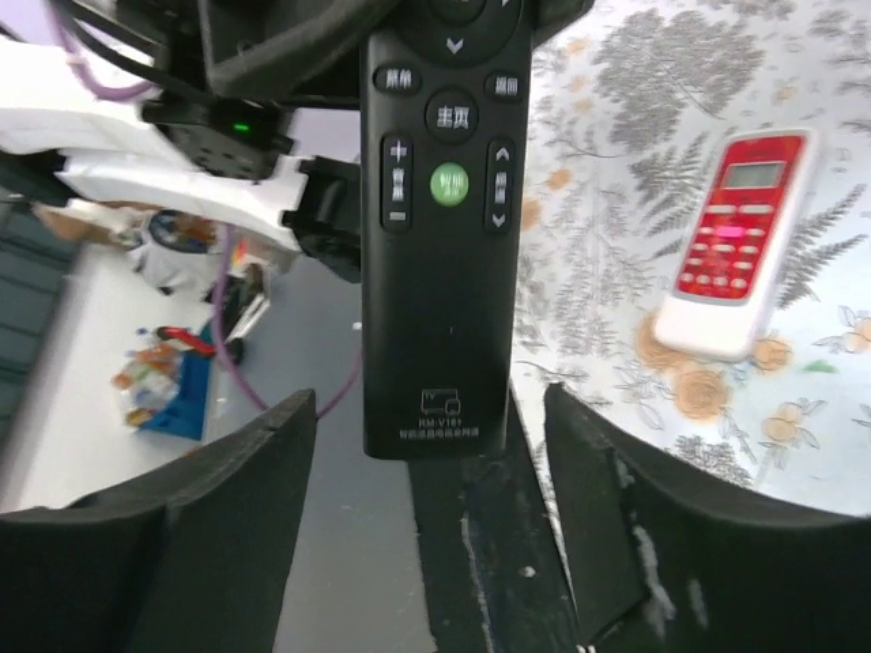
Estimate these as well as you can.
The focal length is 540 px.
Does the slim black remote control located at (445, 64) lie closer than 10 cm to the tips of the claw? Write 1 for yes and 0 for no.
1
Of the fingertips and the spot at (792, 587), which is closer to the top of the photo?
the fingertips
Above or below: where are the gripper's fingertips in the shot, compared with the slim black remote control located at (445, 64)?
below
